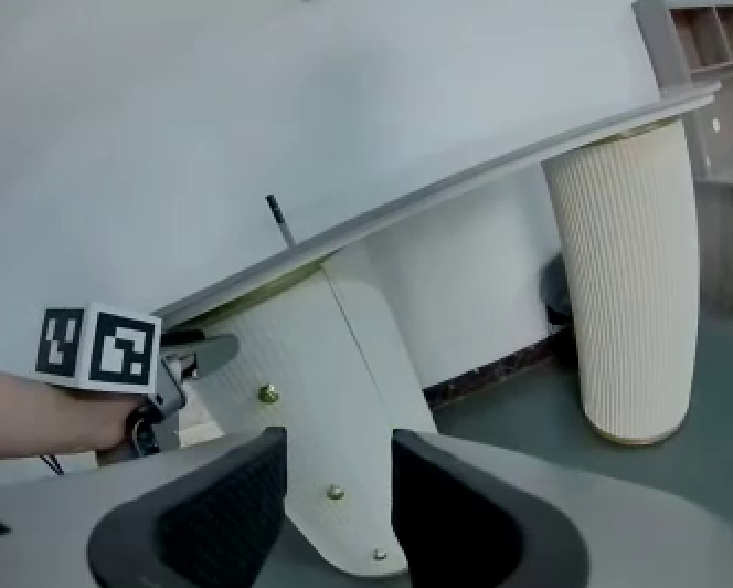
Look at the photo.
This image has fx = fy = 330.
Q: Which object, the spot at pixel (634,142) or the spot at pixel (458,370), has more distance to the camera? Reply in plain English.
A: The spot at pixel (458,370) sits farther back.
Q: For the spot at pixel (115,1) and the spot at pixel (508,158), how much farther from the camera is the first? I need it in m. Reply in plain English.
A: 0.242 meters farther.
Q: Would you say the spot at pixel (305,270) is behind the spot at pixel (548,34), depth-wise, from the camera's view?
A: No
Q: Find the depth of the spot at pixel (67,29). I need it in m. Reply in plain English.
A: About 0.600 meters from the camera.
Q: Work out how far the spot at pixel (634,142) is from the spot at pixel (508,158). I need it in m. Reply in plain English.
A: That's roughly 0.289 meters.
